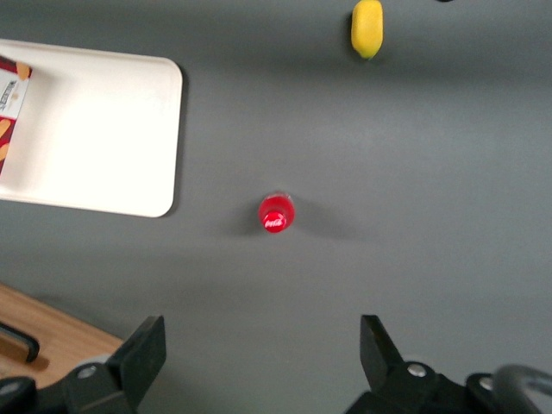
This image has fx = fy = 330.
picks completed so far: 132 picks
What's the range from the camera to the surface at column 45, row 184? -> 57.4 cm
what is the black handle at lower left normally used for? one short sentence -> It's for gripping to pull or lift the thing it's attached to.
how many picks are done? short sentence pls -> 132 picks have been completed so far.
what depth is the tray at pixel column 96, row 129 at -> 56.5 cm
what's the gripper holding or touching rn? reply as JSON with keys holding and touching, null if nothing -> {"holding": null, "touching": null}
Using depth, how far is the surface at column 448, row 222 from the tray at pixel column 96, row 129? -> 62.6 cm
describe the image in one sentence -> An open black gripper looks down on a grey surface with a small red bottle near the middle, a yellow object at the top, a white tray with a red snack box at the left, and a wooden piece with a black handle at lower left.
